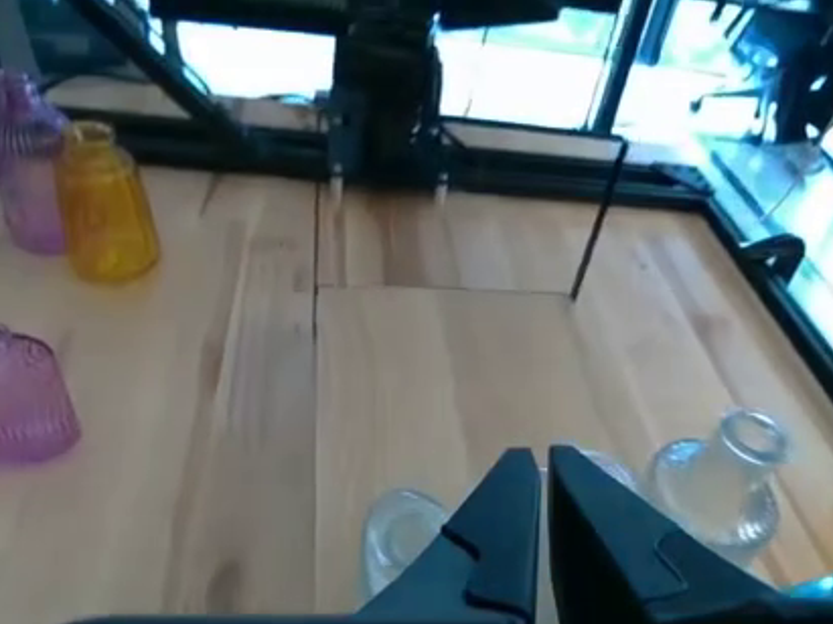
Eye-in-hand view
The overall length of the small amber vase near column 112, row 248 works out to 11.9 cm.
The distance between the lens and the small amber vase near column 112, row 248 is 49.9 cm.
